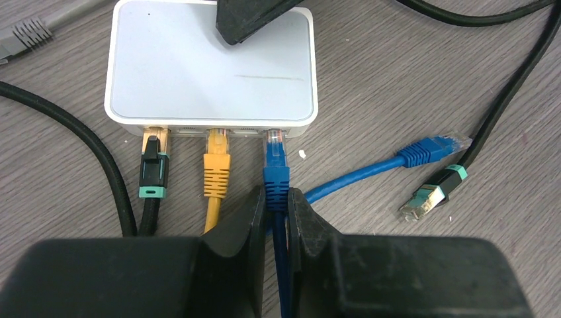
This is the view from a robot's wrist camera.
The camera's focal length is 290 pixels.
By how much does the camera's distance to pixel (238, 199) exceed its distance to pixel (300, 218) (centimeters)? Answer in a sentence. The distance from the camera to pixel (238, 199) minus the distance to pixel (300, 218) comes out to 5.5cm.
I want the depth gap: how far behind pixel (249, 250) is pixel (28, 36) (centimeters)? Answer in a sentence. From the camera, pixel (28, 36) is more distant than pixel (249, 250) by 7.4cm.
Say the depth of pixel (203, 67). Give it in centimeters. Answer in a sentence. The z-distance from the camera to pixel (203, 67) is 14.1cm.
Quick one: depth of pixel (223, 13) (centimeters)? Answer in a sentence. The depth of pixel (223, 13) is 13.1cm.
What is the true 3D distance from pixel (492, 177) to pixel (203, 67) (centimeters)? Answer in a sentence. The actual distance between pixel (492, 177) and pixel (203, 67) is close to 18.5cm.
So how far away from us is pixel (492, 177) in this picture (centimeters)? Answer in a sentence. The depth of pixel (492, 177) is 17.8cm.
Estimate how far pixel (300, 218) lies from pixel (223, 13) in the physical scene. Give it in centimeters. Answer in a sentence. The vector from pixel (223, 13) to pixel (300, 218) has a length of 9.9cm.
